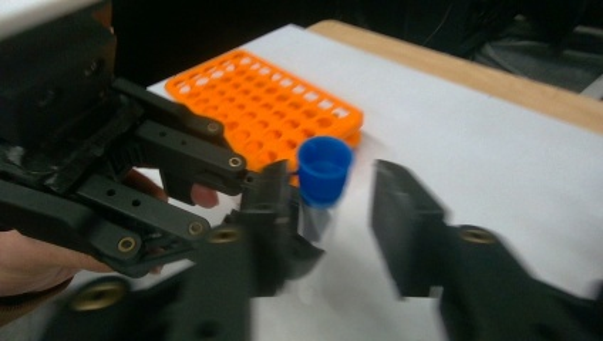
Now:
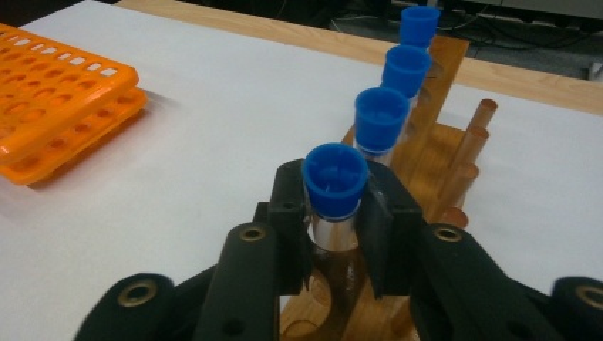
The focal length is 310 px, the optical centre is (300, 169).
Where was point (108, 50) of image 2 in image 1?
[313, 77]
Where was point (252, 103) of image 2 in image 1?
[459, 158]
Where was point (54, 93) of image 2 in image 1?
[299, 126]
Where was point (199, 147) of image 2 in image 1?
hidden
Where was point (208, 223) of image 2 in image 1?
hidden
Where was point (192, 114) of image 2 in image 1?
[398, 158]
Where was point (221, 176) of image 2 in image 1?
hidden
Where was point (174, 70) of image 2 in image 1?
[375, 107]
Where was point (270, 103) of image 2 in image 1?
[480, 162]
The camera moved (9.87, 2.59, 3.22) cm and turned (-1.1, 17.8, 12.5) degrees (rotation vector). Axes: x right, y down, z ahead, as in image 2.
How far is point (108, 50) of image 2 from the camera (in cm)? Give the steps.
Same point in image 1: (313, 77)
Lens distortion: small
Without the rotation = (313, 77) rotated by (1.1, -17.8, -12.5) degrees = (193, 76)
Shift in x = 193 - 108 = 85 px
Pixels from centre = 193 - 300 = -107 px
Depth = (focal length * move right - pixels from centre * move ahead) / shift = (310 * 9.87 - (-107) * 3.22) / 85 = (3059.7 - (-344.54)) / 85 = 3404.24 / 85 = 40.0 cm
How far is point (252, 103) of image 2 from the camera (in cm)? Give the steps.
Same point in image 1: (459, 158)
Lens distortion: small
Without the rotation = (459, 158) rotated by (1.1, -17.8, -12.5) degrees = (346, 132)
Shift in x = 346 - 252 = 94 px
Pixels from centre = 346 - 300 = 46 px
Depth = (focal length * move right - pixels from centre * move ahead) / shift = (310 * 9.87 - 46 * 3.22) / 94 = (3059.7 - 148.12) / 94 = 2911.58 / 94 = 31.0 cm
